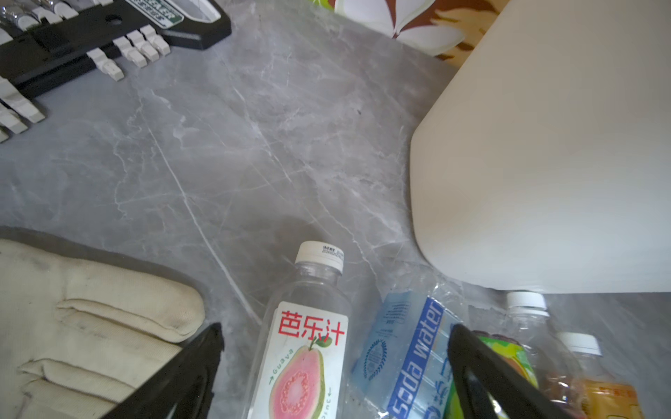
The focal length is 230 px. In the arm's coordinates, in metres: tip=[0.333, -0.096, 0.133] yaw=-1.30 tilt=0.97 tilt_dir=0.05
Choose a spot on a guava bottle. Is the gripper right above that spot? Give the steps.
Guava bottle: at (301, 348)
Spot straight below the gripper: (301, 336)
Gap right in the picture ≈ 0.000 m
Gap up in the picture ≈ -0.006 m
Picture right, in the arm's axes = (cos(yaw), sin(yaw)) = (cos(-1.30), sin(-1.30)) = (0.267, -0.964)
Picture up, in the arm's axes = (-sin(yaw), cos(yaw)) = (0.964, 0.267)
Move = gap right × picture right + gap up × picture up = 0.000 × (0.267, -0.964) + (-0.006) × (0.964, 0.267) = (-0.006, -0.002) m
Goal = tip + move = (0.333, -0.096) + (-0.006, -0.002) = (0.327, -0.098) m
Distance to move = √((-0.006)² + (-0.002)²) = 0.006 m
Lined up (within 0.02 m)? 0.006 < 0.02, so yes
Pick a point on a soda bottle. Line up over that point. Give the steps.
Soda bottle: at (410, 355)
Spot straight below the gripper: (301, 336)
Gap right in the picture ≈ 0.075 m
Gap up in the picture ≈ -0.010 m
Picture right, in the arm's axes = (cos(yaw), sin(yaw)) = (cos(-1.30), sin(-1.30)) = (0.267, -0.964)
Picture up, in the arm's axes = (-sin(yaw), cos(yaw)) = (0.964, 0.267)
Move = gap right × picture right + gap up × picture up = 0.075 × (0.267, -0.964) + (-0.010) × (0.964, 0.267) = (0.010, -0.075) m
Goal = tip + move = (0.333, -0.096) + (0.010, -0.075) = (0.343, -0.171) m
Distance to move = √(0.010² + (-0.075)²) = 0.076 m
Lined up already (within 0.02 m)? 0.076 ≥ 0.02, so no
